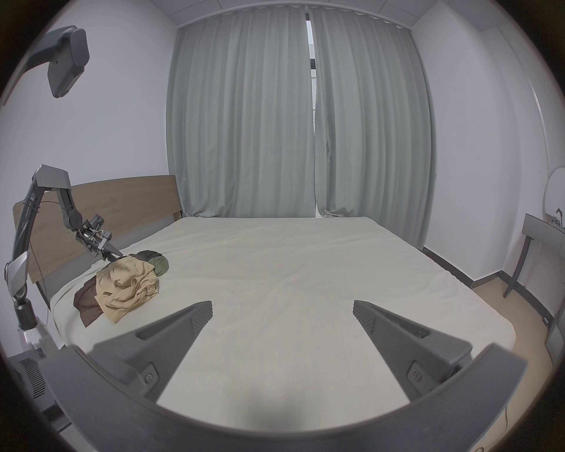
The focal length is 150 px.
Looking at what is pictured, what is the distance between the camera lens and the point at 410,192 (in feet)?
4.165

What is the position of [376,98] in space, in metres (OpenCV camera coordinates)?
(0.902, -1.221, 1.030)

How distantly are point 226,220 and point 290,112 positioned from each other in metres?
1.156

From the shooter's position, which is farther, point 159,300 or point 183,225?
point 183,225

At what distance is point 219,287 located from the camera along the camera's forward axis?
518 millimetres

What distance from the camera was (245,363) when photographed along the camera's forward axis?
0.862 ft

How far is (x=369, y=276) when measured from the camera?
1.791 feet

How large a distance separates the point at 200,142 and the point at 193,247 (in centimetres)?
110.4

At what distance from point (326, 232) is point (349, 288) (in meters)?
0.597

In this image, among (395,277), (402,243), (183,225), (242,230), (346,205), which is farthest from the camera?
(346,205)

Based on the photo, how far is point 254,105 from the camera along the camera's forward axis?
3.814ft

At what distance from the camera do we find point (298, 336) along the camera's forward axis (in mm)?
332

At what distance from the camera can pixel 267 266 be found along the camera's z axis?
0.654 meters

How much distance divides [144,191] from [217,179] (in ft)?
2.266

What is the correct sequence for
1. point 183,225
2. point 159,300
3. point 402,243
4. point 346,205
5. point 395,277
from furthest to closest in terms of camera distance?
1. point 346,205
2. point 183,225
3. point 402,243
4. point 395,277
5. point 159,300

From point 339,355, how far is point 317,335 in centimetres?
7.5

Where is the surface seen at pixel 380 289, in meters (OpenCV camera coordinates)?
(0.352, 0.225, 0.464)

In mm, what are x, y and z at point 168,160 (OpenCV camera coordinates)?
(-1208, -698, 1314)

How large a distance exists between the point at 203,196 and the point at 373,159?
171.7 centimetres

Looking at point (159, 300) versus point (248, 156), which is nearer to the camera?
point (159, 300)

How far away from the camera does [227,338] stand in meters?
0.324

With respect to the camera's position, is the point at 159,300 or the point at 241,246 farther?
the point at 241,246

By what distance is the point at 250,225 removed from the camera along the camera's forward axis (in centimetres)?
122.8
